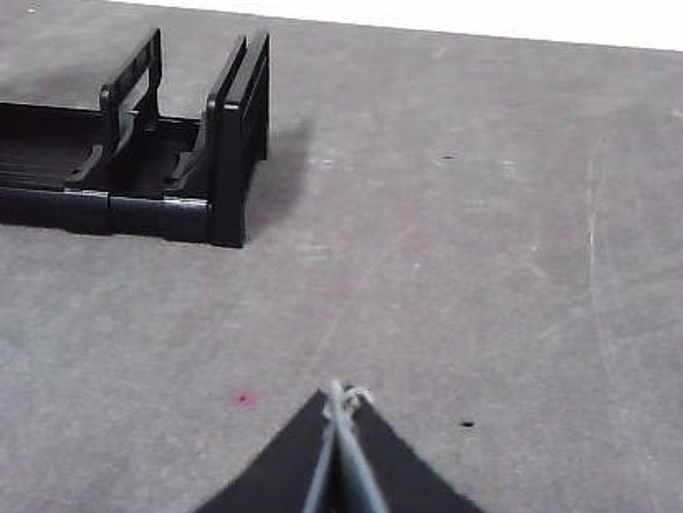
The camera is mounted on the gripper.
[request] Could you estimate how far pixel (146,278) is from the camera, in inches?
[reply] ~14.2 in
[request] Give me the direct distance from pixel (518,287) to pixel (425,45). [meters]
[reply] ~0.387 m
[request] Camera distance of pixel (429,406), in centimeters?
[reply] ~30.0 cm
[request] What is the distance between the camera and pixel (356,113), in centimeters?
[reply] ~55.1 cm
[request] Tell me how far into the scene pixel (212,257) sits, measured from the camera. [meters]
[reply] ~0.379 m
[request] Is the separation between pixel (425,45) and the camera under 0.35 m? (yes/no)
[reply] no
